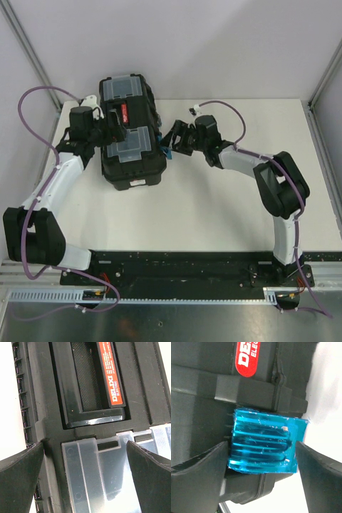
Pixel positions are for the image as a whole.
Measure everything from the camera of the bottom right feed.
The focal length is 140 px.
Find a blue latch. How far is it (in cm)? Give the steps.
Position in the image: (264, 445)
Edge pixels: (260, 473), (272, 414)
Span in pixels = √((272 − 260)² + (473 − 414)²) = 60 px
Actual span ≈ 6.4 cm
Depth = focal length × actual span / span in pixels = 140 × 6.4 / 60 = 14.9 cm
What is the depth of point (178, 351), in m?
0.115
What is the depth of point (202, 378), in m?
0.122
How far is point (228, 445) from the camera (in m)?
0.148
